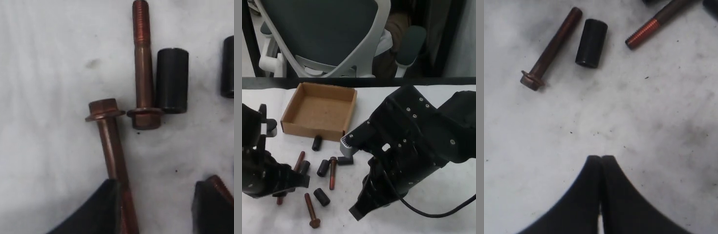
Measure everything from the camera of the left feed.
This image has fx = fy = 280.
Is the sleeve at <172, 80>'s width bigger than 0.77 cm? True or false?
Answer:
true
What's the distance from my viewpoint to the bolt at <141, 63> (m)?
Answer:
Estimated at 0.157 m.
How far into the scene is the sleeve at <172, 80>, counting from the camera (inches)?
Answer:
Maybe 6.1 in.
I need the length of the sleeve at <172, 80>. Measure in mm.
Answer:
I'd put the sleeve at <172, 80> at 36 mm.
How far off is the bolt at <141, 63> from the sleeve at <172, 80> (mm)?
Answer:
Around 20 mm.
